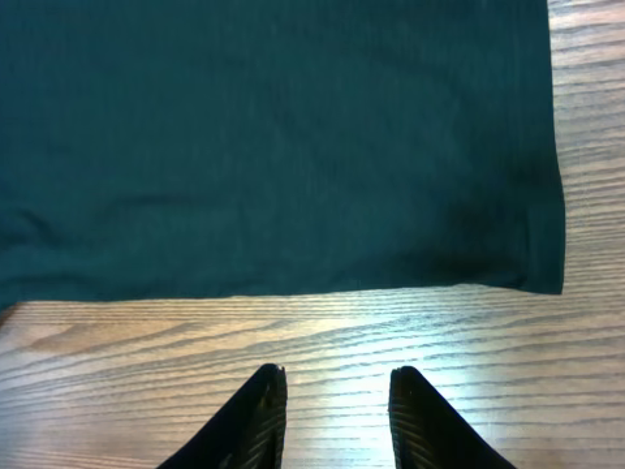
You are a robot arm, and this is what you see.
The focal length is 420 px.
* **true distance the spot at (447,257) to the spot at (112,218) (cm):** 23.6
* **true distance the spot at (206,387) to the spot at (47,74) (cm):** 25.2
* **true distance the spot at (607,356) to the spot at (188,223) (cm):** 27.3
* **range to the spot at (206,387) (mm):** 324
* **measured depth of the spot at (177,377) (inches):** 13.0
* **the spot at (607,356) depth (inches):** 9.1
